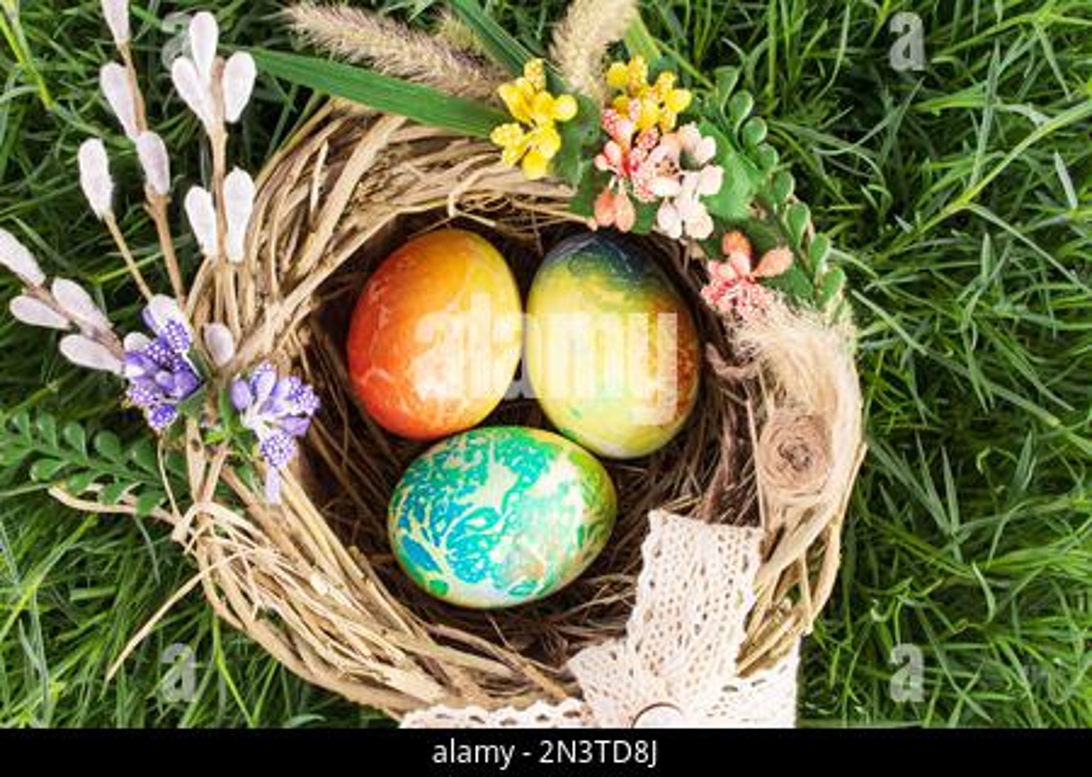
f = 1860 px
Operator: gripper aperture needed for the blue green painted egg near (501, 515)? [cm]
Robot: 4.5
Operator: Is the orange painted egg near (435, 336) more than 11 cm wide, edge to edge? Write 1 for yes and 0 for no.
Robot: 0
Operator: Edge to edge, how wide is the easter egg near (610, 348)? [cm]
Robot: 4.4
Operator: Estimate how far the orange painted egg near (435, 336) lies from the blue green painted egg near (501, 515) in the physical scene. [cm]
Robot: 4.8
